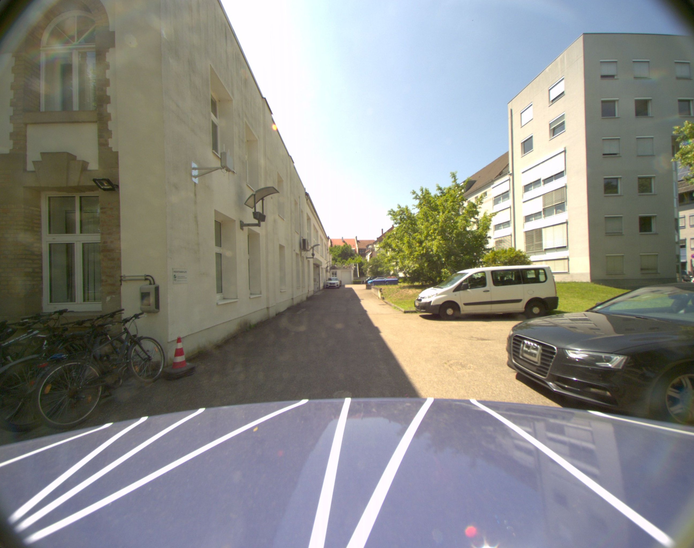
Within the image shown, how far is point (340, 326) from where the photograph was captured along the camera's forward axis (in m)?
8.82

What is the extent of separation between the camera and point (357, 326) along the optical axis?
873 cm

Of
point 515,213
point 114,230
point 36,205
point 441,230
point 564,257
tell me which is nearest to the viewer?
point 114,230

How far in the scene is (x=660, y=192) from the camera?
1913 cm

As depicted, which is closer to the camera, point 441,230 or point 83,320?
point 83,320

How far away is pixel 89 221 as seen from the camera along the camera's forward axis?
498 centimetres

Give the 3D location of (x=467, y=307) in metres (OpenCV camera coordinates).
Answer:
(4.21, 1.06, 8.58)

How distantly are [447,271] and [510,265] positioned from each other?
939cm

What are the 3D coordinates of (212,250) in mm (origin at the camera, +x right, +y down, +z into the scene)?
(-3257, -638, 5825)

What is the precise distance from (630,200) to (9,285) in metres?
32.3

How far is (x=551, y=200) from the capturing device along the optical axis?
2248 centimetres

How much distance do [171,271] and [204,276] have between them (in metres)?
1.02

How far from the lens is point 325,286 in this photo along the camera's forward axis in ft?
126

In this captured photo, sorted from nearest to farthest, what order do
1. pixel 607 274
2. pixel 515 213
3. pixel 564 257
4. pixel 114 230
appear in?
pixel 114 230 → pixel 607 274 → pixel 564 257 → pixel 515 213

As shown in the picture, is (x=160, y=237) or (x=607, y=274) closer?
(x=160, y=237)

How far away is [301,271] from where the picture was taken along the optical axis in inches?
681

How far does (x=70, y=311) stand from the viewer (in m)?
4.50

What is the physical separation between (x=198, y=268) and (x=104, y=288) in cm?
146

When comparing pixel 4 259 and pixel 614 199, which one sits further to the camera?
pixel 614 199

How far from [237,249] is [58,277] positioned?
3480 mm

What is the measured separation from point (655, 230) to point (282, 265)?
2855 cm

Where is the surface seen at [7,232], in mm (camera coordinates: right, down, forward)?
(-5904, -758, 4218)

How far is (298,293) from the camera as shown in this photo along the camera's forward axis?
15946mm
